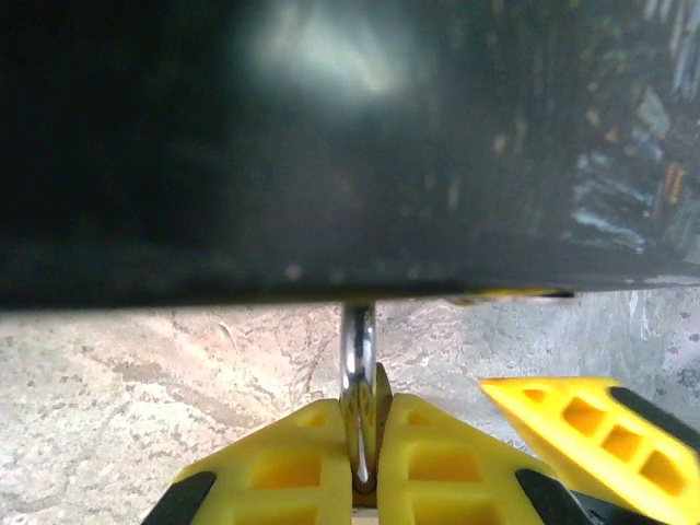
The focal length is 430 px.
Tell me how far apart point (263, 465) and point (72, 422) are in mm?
53

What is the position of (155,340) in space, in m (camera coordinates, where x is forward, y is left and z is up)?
(0.101, 0.047, -0.018)

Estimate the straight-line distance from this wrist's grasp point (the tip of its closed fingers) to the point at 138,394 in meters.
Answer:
0.053

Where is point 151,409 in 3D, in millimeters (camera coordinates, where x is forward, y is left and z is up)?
(104, 50, -36)

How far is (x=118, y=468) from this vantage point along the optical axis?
10.1 centimetres

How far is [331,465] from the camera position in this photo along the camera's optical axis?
0.212 ft

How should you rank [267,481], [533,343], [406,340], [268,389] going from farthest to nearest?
[533,343] → [406,340] → [268,389] → [267,481]

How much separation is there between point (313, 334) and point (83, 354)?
0.204 ft

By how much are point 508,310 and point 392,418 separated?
15.6cm

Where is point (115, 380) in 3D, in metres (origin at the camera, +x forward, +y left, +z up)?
(0.097, 0.054, -0.027)

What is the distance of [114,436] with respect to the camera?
0.099m

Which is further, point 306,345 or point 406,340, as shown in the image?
point 406,340

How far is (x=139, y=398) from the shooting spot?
0.101 metres

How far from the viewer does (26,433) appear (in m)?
0.087

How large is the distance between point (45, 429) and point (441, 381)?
14.6 centimetres

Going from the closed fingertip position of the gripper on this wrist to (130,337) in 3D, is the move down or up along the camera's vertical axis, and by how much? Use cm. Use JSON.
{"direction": "up", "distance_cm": 1.8}

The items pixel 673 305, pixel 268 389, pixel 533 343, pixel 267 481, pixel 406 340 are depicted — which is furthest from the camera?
pixel 673 305

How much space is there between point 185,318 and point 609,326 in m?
0.350

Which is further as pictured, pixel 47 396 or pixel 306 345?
pixel 306 345

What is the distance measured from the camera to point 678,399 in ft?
1.920

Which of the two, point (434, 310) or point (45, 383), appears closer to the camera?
point (45, 383)

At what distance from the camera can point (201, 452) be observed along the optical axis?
11.6cm

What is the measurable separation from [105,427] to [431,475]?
0.075 m

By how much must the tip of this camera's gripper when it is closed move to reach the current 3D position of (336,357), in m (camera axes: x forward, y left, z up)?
(0.050, 0.008, 0.004)

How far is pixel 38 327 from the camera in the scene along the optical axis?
84 millimetres

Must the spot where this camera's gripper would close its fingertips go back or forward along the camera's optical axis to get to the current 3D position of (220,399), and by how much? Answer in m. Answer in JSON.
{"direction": "forward", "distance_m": 0.023}

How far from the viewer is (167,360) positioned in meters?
0.104
